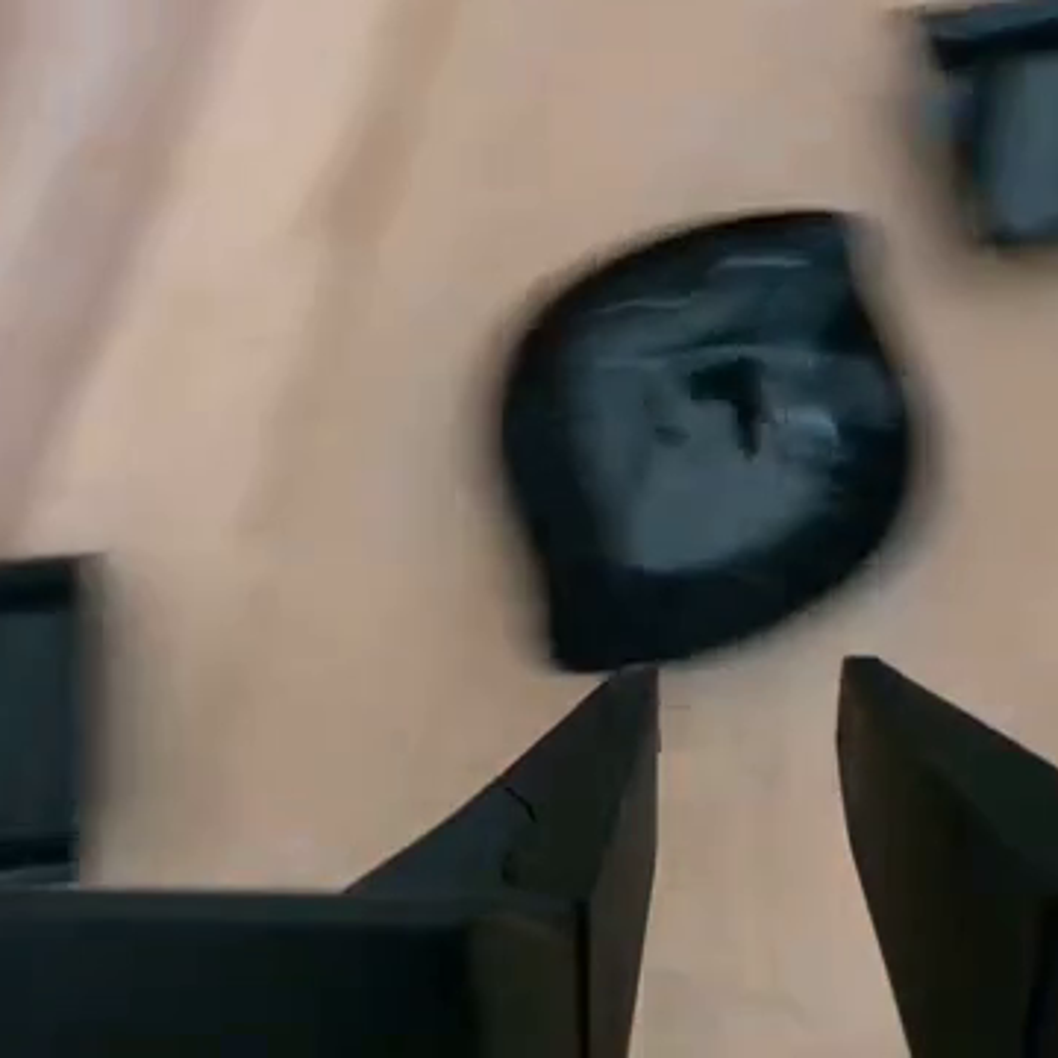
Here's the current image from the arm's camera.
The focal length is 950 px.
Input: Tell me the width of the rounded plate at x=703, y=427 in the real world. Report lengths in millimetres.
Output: Maybe 86 mm.
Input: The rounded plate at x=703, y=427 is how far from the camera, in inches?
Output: Estimated at 7.8 in.
